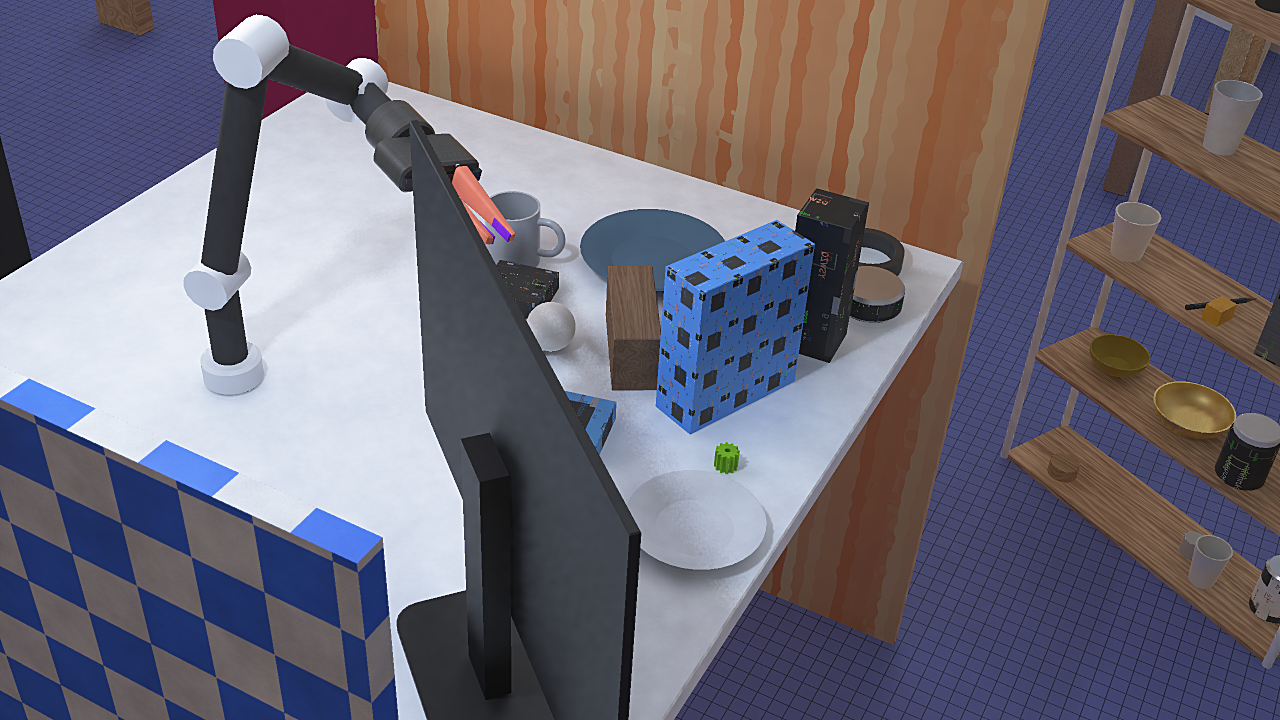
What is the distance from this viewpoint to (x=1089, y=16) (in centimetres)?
473.0

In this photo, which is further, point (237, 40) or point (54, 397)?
point (237, 40)

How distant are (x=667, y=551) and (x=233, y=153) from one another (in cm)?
59.6

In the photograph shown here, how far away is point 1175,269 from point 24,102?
3.036 meters

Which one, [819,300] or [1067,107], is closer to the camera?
[819,300]

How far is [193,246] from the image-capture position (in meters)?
1.866

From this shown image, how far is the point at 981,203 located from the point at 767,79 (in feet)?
1.150

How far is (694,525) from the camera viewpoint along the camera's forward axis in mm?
1496

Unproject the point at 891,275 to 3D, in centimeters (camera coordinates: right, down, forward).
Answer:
(32.3, -10.9, 182.9)

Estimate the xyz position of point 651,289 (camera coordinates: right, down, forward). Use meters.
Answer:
(0.014, -0.085, 1.706)

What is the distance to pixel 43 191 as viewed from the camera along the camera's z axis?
3.570 meters

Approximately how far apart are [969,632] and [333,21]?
2.045 metres

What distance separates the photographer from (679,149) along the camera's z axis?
2179 mm

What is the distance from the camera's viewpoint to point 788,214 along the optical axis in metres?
2.000

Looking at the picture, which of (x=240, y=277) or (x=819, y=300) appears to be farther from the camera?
(x=819, y=300)

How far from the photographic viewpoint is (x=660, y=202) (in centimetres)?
200.9

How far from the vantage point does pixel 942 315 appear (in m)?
2.110
